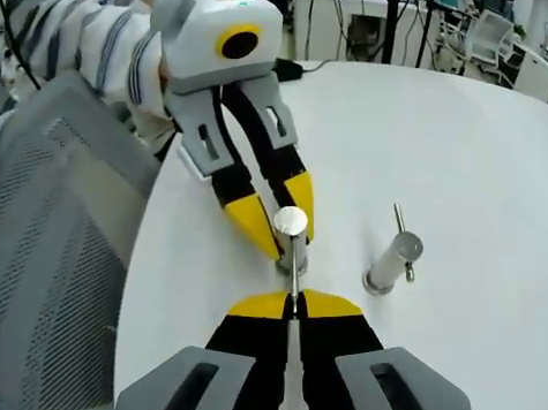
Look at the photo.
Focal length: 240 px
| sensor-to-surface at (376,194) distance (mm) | 226 |
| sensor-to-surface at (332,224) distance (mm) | 210 |
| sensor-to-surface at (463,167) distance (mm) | 236 |
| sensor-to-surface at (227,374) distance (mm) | 51 |
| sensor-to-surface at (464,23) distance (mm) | 1204 |
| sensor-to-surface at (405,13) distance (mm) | 1200 |
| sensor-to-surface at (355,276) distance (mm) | 180 |
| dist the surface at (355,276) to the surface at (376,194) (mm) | 89 |
